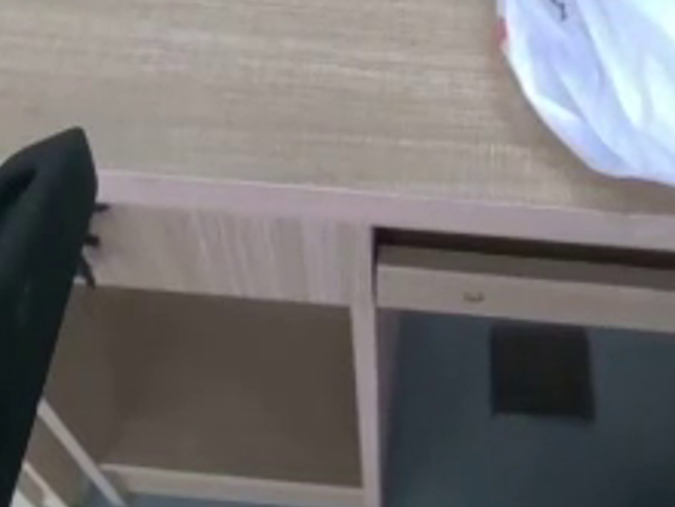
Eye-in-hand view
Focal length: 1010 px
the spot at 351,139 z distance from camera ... 0.47 m
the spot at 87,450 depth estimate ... 0.94 m
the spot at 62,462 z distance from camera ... 1.00 m
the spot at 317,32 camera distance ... 0.50 m
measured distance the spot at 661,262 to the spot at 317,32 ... 0.22 m
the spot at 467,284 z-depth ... 0.55 m
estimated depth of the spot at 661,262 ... 0.54 m
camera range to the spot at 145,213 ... 0.51 m
